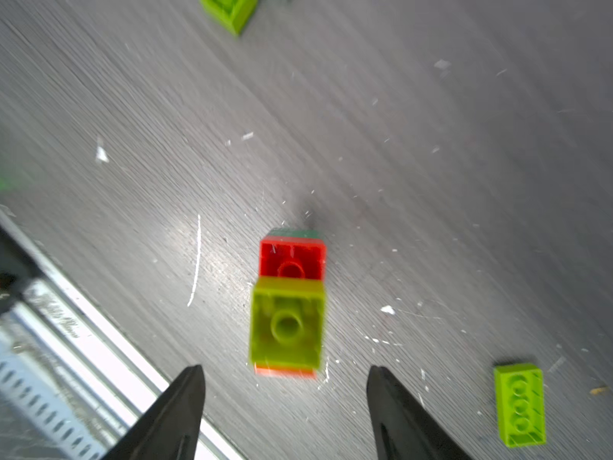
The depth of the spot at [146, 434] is 5.7 centimeters.
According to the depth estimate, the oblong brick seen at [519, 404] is 22.9 centimeters from the camera.
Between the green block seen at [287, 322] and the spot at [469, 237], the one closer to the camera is the green block seen at [287, 322].
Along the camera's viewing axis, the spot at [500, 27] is 21.0 centimeters out.
